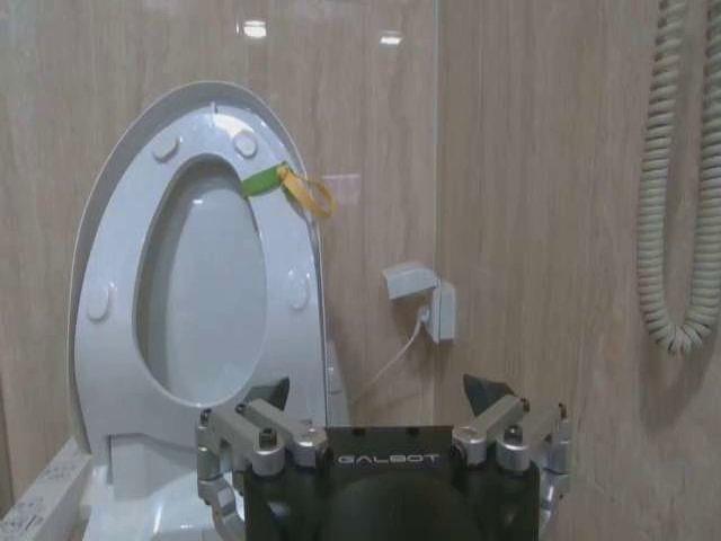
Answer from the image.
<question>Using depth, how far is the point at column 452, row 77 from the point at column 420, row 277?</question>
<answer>about 34.2 centimeters</answer>
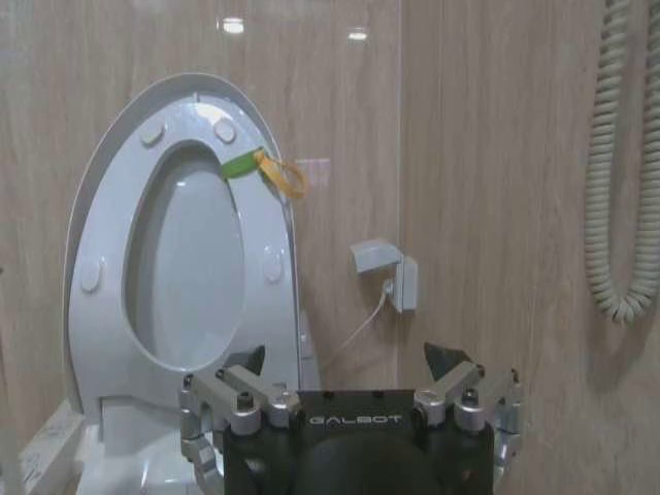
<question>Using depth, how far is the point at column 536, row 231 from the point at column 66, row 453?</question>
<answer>about 78.0 centimeters</answer>
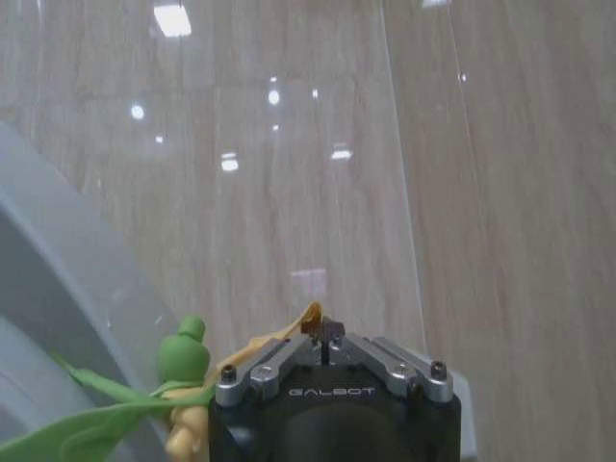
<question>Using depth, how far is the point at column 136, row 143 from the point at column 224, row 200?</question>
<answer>about 24.0 centimeters</answer>
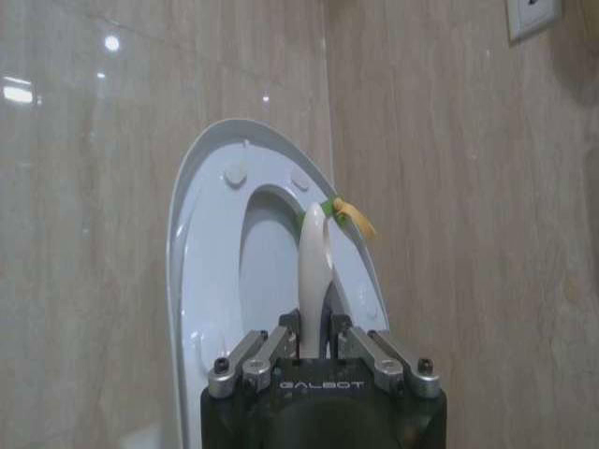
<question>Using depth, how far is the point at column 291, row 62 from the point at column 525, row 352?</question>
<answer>about 85.6 centimeters</answer>
